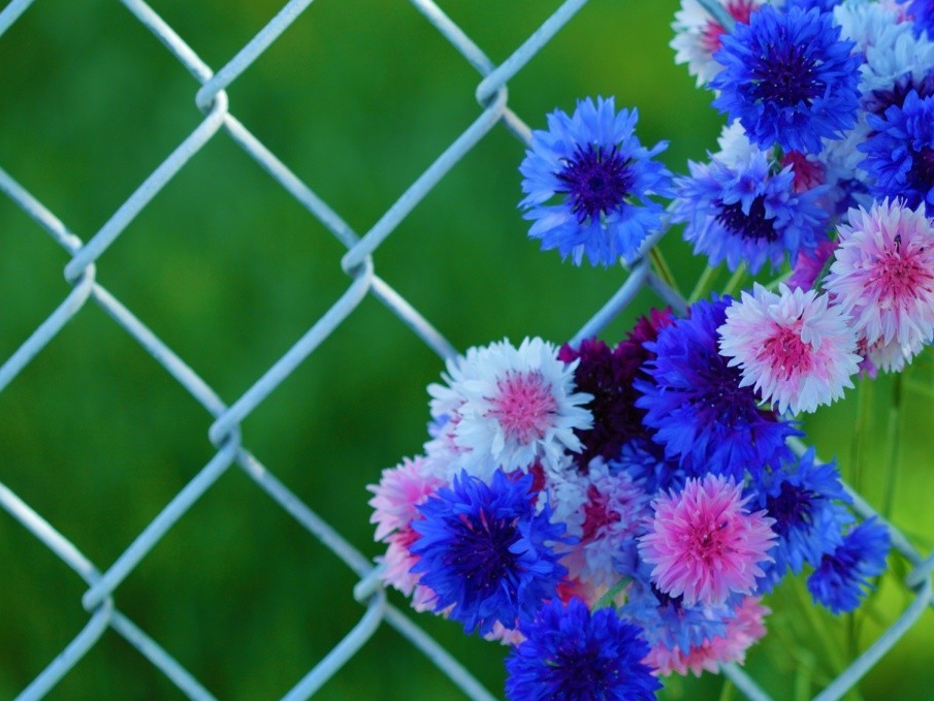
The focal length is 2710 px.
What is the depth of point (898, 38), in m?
0.679
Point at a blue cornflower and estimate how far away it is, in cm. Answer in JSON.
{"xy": [707, 400], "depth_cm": 67.5}
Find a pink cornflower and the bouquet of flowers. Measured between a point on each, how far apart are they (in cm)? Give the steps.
Pink cornflower: at (899, 279), depth ≈ 66.8 cm
Bouquet of flowers: at (824, 300), depth ≈ 66.9 cm
Difference across the image ≈ 1.9 cm
Depth difference = 66.9 - 66.8 = 0.1 cm
Straight-line distance = √(difference across the image² + depth difference²) = √(1.9² + 0.1²) = 1.9 cm
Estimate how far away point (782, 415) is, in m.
0.677
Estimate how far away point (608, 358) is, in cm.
70.1
